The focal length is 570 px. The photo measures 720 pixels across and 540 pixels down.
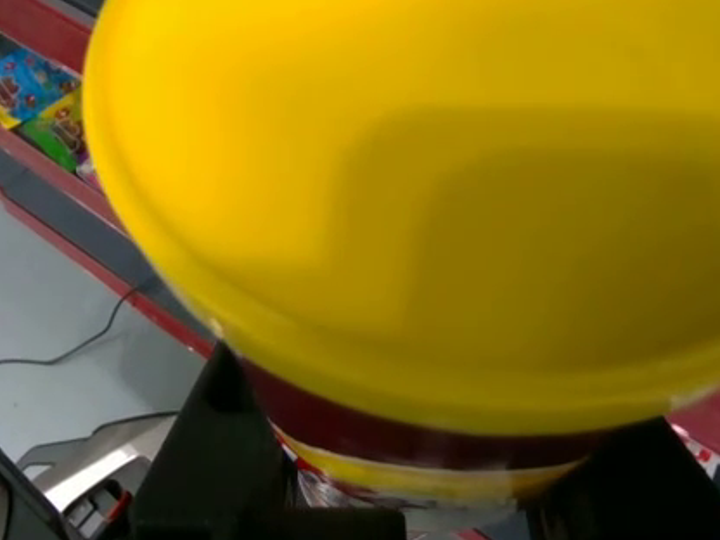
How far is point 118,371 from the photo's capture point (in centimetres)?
118.6

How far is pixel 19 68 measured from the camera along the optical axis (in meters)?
0.84

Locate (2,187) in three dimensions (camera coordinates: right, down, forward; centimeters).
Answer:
(-79.5, -18.3, 125.8)

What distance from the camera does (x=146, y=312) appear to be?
115.5cm

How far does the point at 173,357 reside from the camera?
1.18 meters

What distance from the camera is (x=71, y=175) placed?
79.9cm

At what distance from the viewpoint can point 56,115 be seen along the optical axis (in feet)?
2.71

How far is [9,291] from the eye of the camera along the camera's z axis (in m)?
1.25

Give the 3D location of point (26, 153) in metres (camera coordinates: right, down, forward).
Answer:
(-0.491, -0.172, 0.834)

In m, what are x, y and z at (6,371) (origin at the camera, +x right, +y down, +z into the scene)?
(-0.752, 0.216, 1.206)

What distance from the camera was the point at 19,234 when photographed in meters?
1.29

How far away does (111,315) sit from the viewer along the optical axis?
121.2cm
